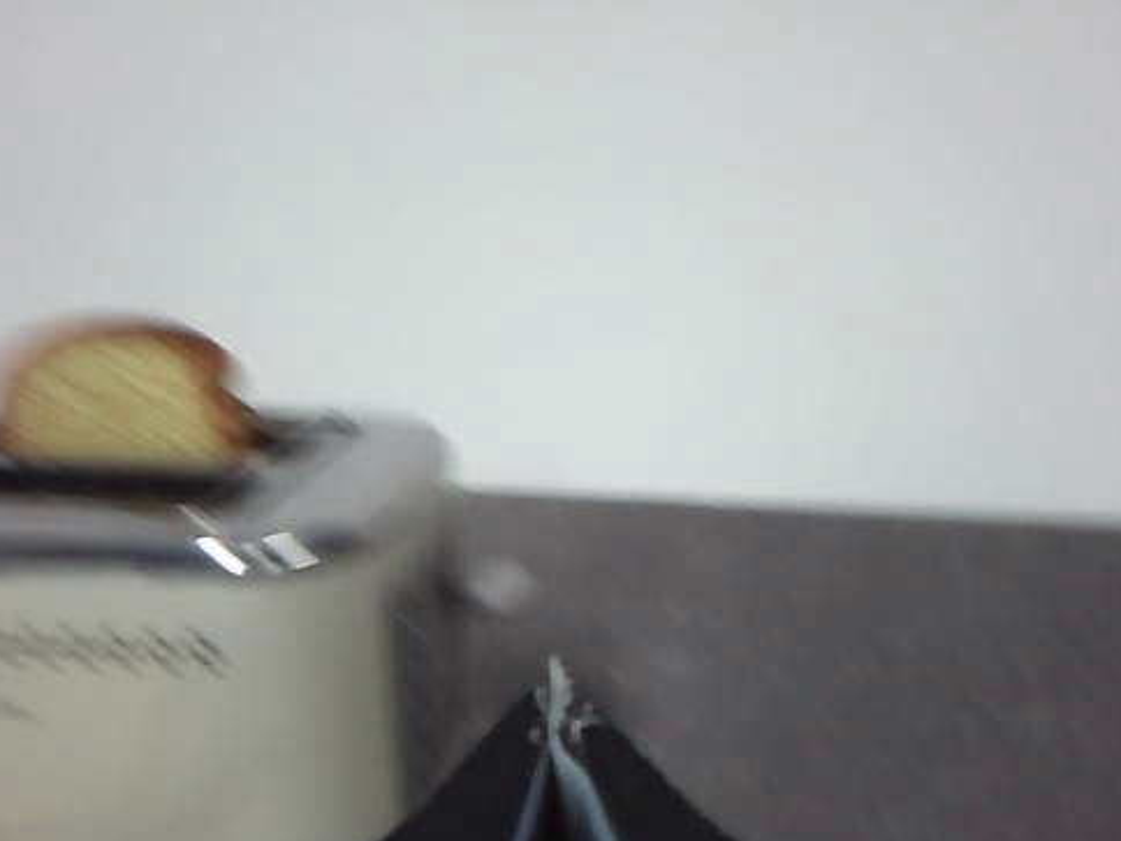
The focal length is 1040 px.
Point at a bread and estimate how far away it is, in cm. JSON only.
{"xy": [107, 390], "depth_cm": 41.1}
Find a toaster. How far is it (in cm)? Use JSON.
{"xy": [98, 689], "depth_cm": 33.5}
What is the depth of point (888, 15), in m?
0.68
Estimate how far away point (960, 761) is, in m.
0.51
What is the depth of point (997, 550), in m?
0.73
